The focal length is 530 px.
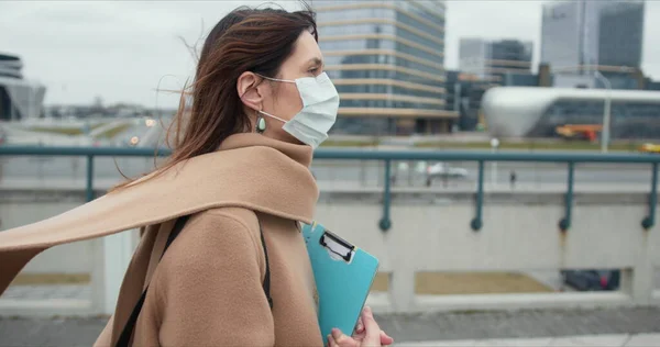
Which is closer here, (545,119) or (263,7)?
(263,7)

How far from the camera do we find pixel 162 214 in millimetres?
1173

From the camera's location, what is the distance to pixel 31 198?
511 centimetres

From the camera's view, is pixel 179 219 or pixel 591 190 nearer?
pixel 179 219

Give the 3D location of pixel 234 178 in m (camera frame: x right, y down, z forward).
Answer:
(-0.22, 0.01, 1.25)

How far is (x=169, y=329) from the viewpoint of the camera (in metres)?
1.14

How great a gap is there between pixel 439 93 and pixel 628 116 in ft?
57.7

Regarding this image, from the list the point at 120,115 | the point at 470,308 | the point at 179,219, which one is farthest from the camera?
the point at 120,115

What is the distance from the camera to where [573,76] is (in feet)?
99.2

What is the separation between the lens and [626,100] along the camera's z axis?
2458cm

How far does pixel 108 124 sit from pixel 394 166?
25847 millimetres

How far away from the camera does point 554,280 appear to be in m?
10.8

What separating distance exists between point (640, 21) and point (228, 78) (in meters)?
11.2

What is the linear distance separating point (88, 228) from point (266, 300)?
43 cm

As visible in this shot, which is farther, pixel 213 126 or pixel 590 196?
pixel 590 196

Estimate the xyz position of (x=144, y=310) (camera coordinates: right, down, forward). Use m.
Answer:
(-0.43, 0.31, 1.22)

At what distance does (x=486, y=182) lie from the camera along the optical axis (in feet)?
18.4

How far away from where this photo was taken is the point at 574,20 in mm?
10508

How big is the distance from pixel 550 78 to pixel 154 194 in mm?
47878

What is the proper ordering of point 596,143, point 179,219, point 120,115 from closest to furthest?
1. point 179,219
2. point 120,115
3. point 596,143

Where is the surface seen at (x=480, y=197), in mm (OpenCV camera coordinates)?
(1492, 235, 5293)

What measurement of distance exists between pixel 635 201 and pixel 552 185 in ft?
2.75

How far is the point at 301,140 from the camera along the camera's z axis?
1579mm
